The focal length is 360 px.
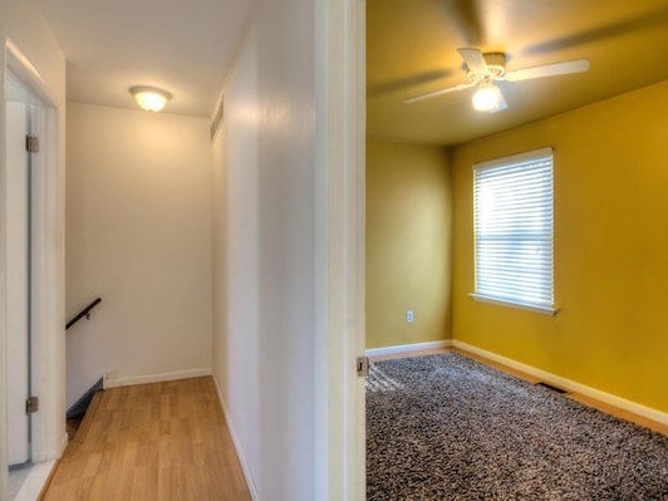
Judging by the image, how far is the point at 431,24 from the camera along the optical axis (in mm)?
2003

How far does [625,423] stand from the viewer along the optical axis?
2819 mm

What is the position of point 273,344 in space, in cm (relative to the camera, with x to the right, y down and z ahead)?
(-26, 40, 153)

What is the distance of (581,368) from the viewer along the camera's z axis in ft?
11.2

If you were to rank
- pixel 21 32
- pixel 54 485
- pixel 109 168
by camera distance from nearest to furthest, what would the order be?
1. pixel 21 32
2. pixel 54 485
3. pixel 109 168

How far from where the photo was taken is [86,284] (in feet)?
9.98

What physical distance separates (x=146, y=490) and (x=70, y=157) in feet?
8.75

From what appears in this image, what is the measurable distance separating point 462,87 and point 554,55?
21.9 inches

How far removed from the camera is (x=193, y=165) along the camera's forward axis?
3430mm

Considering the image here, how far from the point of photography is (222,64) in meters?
2.42

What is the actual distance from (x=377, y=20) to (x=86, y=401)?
11.8 ft

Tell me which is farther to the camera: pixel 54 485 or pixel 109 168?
pixel 109 168

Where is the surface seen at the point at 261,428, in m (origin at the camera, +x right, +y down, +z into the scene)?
(-0.35, 0.85, 1.71)

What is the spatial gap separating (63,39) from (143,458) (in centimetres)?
257

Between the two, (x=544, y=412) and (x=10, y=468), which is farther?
(x=544, y=412)

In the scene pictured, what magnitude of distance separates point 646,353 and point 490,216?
1.84 m

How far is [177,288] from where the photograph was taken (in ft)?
11.2

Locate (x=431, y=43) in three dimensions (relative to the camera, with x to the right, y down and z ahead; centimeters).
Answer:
(57, -123, 220)

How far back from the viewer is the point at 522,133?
3.86m

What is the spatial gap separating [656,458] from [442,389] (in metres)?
1.37

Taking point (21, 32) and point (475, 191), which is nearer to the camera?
point (21, 32)

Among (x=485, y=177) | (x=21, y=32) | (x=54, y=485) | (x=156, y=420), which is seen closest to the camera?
(x=21, y=32)

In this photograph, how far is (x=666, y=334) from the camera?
288 centimetres
